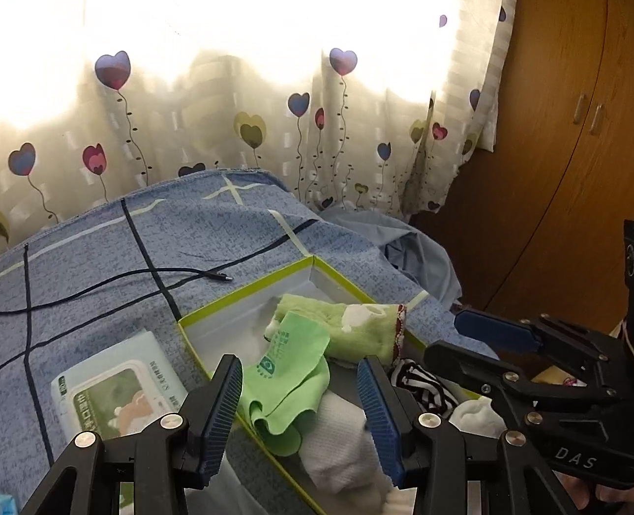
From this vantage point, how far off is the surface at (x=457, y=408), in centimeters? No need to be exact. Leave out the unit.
19
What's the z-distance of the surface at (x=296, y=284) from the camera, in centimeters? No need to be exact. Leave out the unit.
31
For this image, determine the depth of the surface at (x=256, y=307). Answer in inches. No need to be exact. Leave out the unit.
11
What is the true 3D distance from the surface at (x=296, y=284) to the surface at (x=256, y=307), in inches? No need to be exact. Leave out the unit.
2
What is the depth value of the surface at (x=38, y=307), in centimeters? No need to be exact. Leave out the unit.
23
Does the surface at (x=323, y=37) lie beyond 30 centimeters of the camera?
Yep
